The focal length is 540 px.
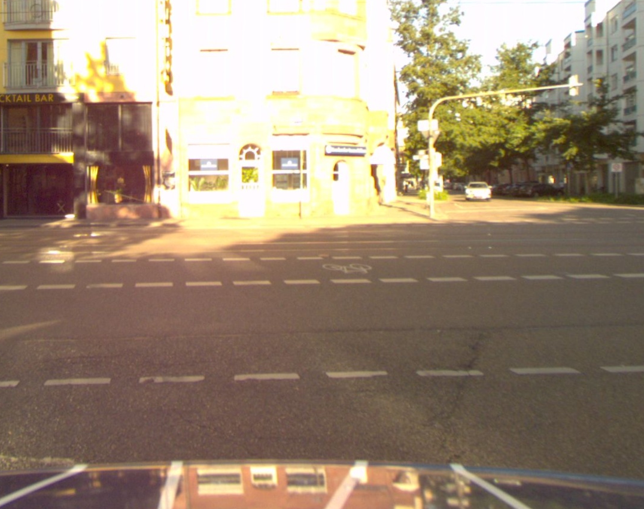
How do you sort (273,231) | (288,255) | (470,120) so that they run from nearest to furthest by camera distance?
(288,255) < (273,231) < (470,120)

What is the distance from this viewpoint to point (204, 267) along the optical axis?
9.87 metres

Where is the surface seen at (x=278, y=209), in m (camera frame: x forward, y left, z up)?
(23.27, 2.00, 1.89)

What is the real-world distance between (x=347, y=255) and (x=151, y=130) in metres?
13.0

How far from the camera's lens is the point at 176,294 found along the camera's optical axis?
7677 millimetres

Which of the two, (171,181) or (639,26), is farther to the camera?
(639,26)

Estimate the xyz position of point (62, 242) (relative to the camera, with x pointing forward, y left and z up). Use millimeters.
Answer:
(13944, 7173, 249)

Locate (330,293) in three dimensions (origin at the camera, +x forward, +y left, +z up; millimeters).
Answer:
(8138, -19, -531)

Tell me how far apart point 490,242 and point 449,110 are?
42261 mm

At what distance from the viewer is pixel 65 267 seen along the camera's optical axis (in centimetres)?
949

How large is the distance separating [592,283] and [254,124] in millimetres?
15824

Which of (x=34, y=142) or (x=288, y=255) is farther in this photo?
(x=34, y=142)

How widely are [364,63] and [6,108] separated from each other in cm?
1578

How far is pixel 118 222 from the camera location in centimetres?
2041

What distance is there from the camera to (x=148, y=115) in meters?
21.6

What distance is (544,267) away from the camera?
10887 millimetres

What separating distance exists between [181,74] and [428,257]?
1421 centimetres

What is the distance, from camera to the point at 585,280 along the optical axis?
9704 millimetres

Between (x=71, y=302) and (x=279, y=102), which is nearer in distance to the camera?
(x=71, y=302)

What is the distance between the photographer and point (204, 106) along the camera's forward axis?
71.9 ft

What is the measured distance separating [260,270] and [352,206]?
1605 centimetres

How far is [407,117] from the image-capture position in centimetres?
5404

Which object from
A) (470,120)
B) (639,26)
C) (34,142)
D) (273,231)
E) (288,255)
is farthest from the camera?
(470,120)
